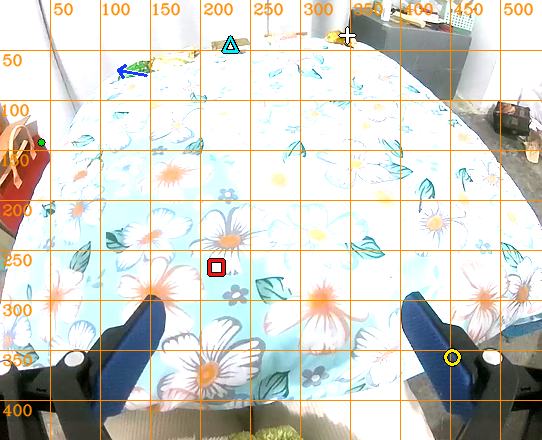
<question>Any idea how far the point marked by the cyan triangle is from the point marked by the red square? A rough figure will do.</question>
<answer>445mm</answer>
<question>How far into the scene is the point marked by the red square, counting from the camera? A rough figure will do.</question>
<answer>214mm</answer>
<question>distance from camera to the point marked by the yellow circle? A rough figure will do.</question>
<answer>62mm</answer>
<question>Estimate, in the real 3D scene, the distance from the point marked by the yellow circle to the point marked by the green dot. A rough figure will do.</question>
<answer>1338mm</answer>
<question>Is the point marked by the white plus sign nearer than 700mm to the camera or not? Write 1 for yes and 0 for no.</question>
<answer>1</answer>
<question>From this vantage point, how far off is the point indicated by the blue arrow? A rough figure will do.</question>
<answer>1023mm</answer>
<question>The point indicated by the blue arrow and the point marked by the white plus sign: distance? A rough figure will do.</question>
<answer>1000mm</answer>
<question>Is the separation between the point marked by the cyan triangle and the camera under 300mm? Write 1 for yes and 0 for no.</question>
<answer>0</answer>
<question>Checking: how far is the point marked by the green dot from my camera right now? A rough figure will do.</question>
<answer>901mm</answer>
